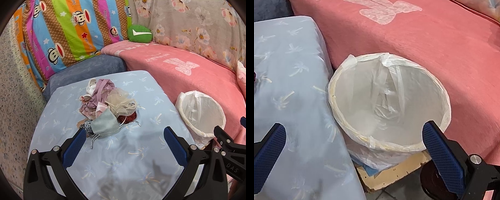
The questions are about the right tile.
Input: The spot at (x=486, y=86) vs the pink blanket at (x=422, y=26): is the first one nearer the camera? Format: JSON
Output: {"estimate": true}
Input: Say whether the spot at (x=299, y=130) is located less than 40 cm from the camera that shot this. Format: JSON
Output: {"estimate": true}
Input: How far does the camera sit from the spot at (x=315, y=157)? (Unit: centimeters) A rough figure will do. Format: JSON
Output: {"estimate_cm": 24}
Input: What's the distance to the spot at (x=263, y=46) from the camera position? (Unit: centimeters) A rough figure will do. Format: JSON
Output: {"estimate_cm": 37}
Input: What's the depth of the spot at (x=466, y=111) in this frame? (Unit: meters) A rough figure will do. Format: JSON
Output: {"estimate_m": 0.37}
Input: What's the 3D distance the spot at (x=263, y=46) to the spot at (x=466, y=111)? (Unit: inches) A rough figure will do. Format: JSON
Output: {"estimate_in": 22}
